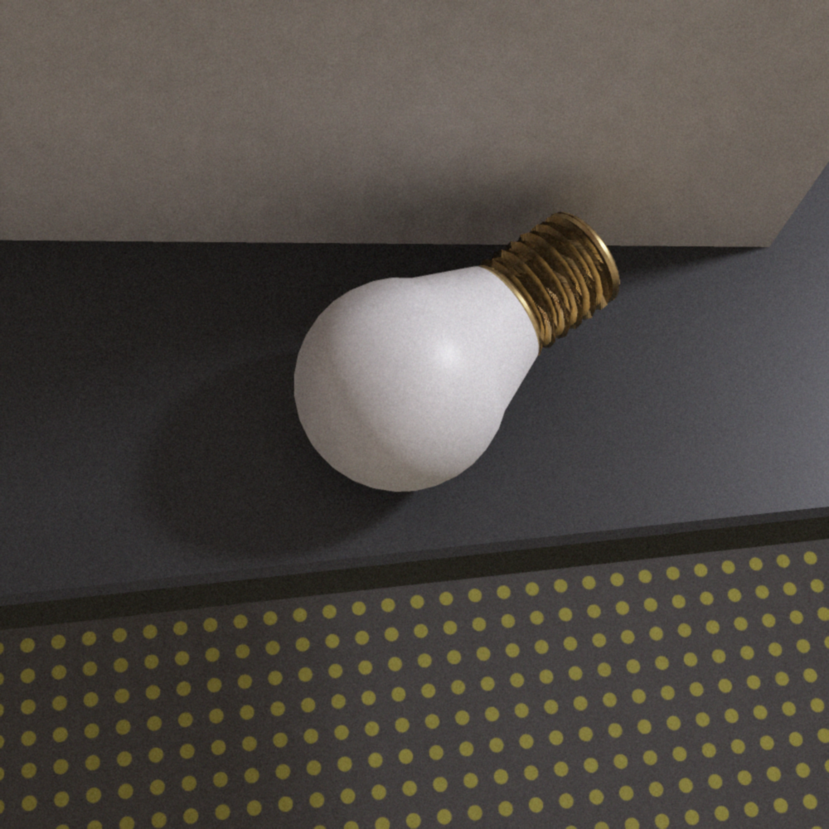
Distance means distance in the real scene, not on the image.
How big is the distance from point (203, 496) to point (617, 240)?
125 mm

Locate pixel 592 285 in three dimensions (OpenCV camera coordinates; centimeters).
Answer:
(4.1, -3.0, 27.5)

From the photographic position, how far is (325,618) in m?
1.143

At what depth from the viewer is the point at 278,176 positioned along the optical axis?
27.8 centimetres

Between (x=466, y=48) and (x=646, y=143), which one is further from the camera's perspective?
(x=646, y=143)

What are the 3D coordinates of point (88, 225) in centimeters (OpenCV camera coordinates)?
(-8.2, -4.7, 29.7)

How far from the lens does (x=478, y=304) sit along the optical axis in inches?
10.19

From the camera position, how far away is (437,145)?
0.877 feet

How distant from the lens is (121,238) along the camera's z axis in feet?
0.996

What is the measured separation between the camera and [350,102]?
9.90 inches

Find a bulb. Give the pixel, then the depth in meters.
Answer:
[443, 355], 0.248 meters

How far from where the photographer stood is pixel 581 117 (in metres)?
0.258

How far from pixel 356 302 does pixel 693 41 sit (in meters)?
0.086

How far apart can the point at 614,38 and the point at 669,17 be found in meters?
0.011

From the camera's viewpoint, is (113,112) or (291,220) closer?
(113,112)

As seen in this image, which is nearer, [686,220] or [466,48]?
[466,48]

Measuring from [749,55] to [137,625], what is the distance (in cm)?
98.8

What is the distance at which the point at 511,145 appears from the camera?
26.8 cm
